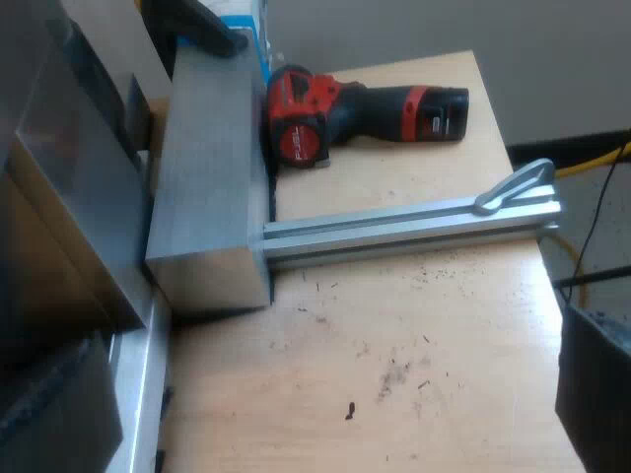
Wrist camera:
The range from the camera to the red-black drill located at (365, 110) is 57 cm.
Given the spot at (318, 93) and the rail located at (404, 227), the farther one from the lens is the spot at (318, 93).
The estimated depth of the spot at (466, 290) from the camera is 47 cm.
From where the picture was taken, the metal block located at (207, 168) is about 49 cm away.
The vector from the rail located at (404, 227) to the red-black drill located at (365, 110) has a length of 14 cm.
